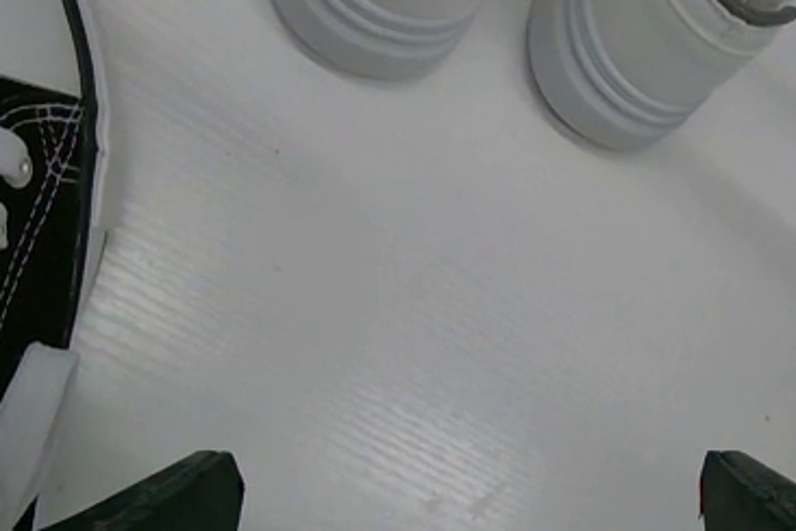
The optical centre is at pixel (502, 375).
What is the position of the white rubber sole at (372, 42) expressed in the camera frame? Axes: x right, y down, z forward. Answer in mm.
[-40, -103, 263]
